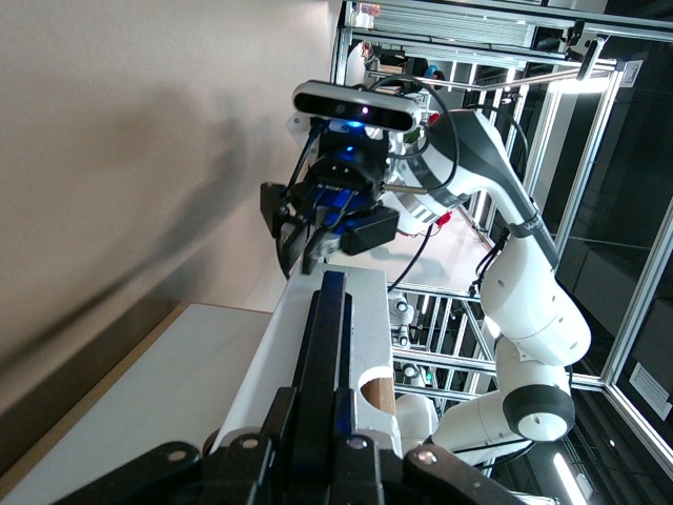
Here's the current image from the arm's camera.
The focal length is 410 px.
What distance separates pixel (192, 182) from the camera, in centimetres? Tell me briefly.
The distance between the lens and pixel (192, 182) is 40.0 cm.
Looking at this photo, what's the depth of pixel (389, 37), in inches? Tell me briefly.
The distance between the lens and pixel (389, 37) is 60.8 in.
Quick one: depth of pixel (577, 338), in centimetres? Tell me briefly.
The distance from the camera to pixel (577, 338) is 54.0 cm.
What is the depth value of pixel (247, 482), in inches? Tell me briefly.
In camera coordinates, pixel (247, 482) has a depth of 3.6 in.
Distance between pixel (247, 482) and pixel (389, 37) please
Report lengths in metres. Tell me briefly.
Measured in 3D, the distance from pixel (247, 482) to pixel (389, 37) is 1.715 m.
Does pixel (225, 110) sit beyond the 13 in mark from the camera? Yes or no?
Yes.
